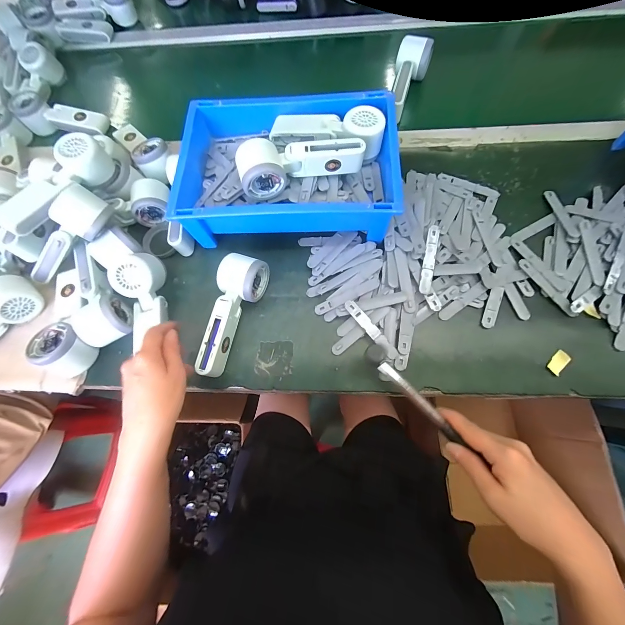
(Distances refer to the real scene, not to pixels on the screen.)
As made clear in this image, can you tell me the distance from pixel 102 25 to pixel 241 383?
0.854 meters

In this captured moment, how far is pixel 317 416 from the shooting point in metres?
1.078

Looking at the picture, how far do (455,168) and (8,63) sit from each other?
35.63 inches

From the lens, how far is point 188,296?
0.442 m

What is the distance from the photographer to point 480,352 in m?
0.372

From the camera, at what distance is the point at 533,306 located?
0.381 meters

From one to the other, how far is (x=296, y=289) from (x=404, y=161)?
284 mm

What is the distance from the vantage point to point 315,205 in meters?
0.380

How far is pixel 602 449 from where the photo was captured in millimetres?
500

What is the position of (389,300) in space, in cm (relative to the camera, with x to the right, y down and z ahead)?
(10.4, -1.6, 38.6)

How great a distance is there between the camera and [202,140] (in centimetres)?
44.6

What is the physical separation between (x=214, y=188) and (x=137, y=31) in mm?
630

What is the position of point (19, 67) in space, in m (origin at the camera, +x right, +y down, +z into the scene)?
(-0.592, -0.495, 0.578)

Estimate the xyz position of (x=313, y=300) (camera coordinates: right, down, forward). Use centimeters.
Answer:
(0.2, -1.7, 41.2)

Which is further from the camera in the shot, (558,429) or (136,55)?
(136,55)

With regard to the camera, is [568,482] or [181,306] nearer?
[181,306]

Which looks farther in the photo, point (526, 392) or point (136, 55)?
point (136, 55)

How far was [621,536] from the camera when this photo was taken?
1.539 feet

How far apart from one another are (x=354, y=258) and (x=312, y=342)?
0.135 meters

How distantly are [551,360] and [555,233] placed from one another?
0.608 ft

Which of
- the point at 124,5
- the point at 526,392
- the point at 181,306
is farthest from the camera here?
the point at 124,5

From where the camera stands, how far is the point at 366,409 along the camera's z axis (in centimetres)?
60.0

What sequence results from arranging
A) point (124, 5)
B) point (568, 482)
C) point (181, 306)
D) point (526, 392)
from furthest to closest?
point (124, 5)
point (568, 482)
point (181, 306)
point (526, 392)
